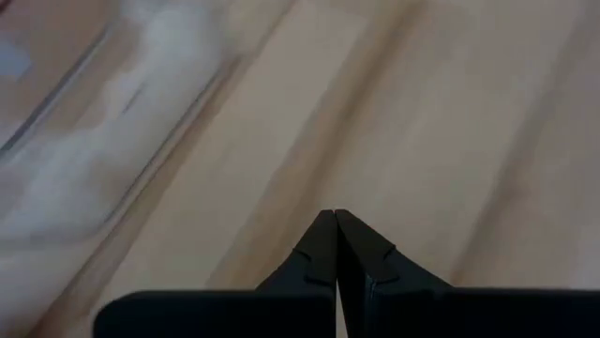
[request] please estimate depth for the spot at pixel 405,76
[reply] 155 mm
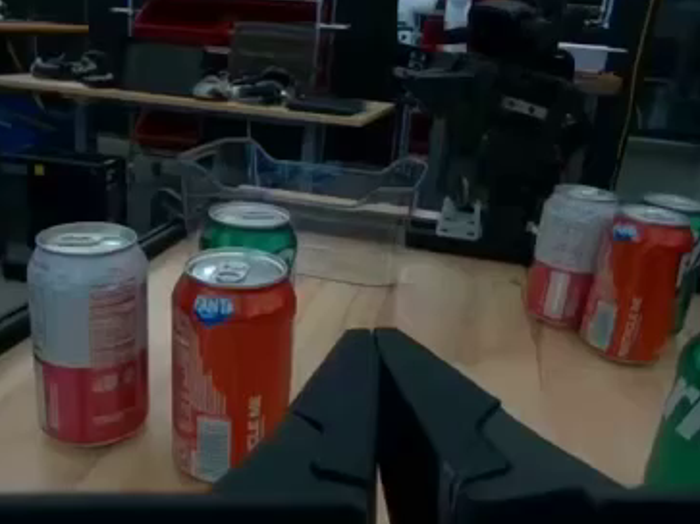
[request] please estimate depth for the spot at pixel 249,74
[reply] 3014 mm
